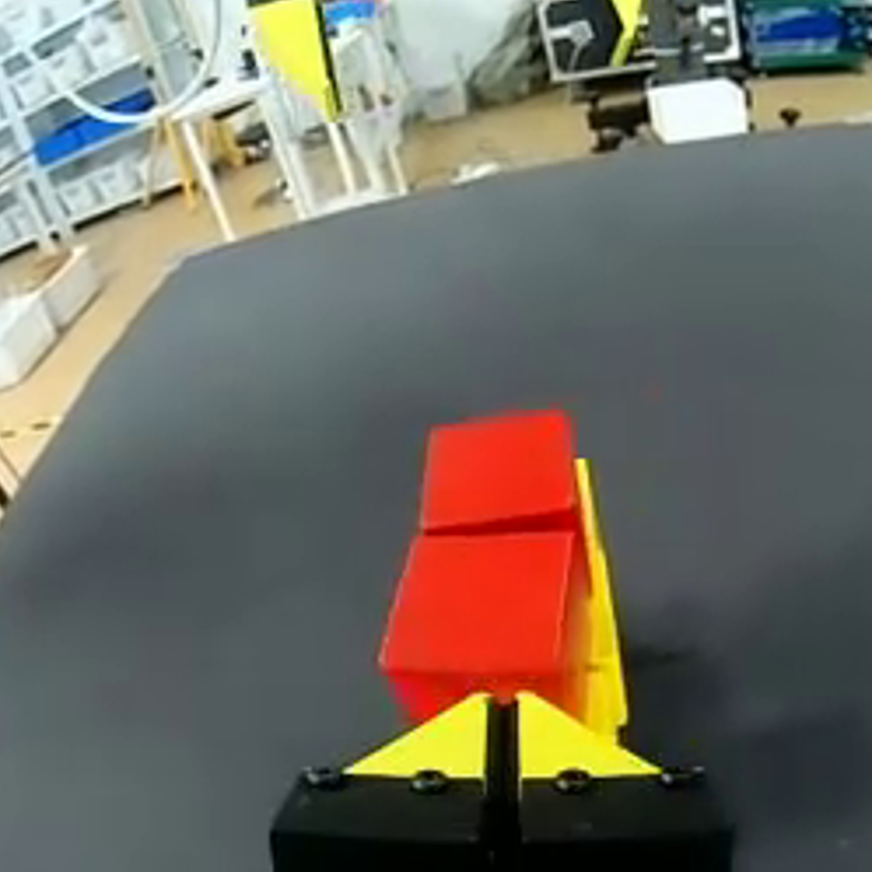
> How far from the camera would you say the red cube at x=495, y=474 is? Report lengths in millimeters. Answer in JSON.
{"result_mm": 146}
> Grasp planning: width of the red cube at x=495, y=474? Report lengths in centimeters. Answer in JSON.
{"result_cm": 3.0}
